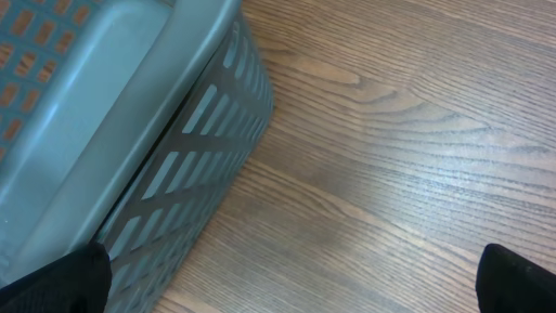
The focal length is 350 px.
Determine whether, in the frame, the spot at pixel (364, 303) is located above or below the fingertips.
below
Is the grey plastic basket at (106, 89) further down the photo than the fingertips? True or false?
false
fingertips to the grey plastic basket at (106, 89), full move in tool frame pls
left by 20.4 cm, down by 5.0 cm, forward by 30.7 cm
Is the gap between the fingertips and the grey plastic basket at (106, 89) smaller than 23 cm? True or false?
false
